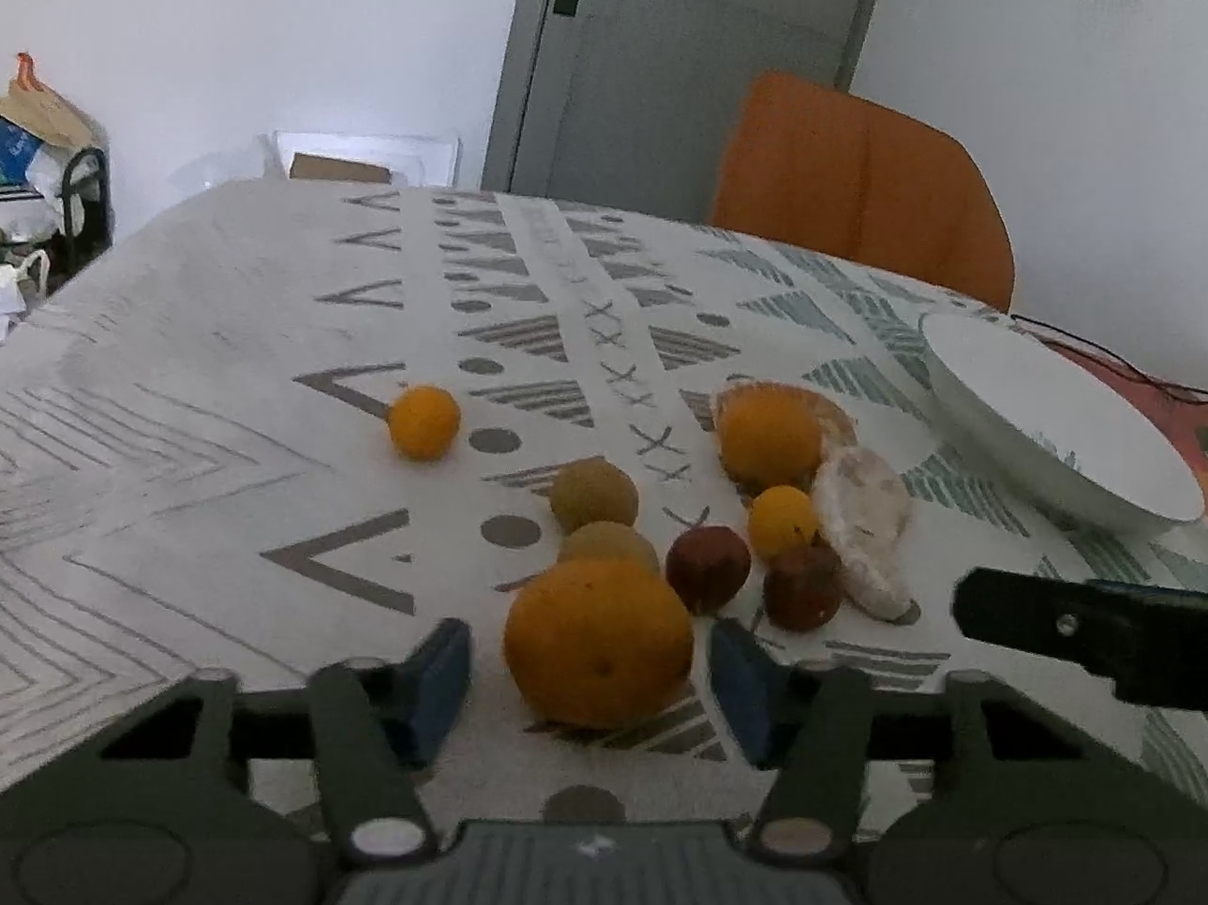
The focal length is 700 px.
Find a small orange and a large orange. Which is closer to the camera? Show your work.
Small orange: at (425, 415), depth ~ 22.6 cm
Large orange: at (598, 644), depth ~ 14.7 cm
Depths: 14.7 < 22.6
Closer: large orange
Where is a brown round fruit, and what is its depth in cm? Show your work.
Pixel: (707, 568)
Edges: (683, 533), (733, 596)
Size in the image = sqrt((733 - 683)**2 + (596 - 533)**2) = 80 px
Actual size ~ 2.4 cm
Depth = focal length * actual size / size in the image = 700 * 2.4 / 80 = 21.0 cm
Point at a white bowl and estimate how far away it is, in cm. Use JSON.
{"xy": [1071, 440], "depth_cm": 37.2}
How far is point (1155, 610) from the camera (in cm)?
10.8
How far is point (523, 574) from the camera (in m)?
0.20
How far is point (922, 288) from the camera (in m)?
0.59
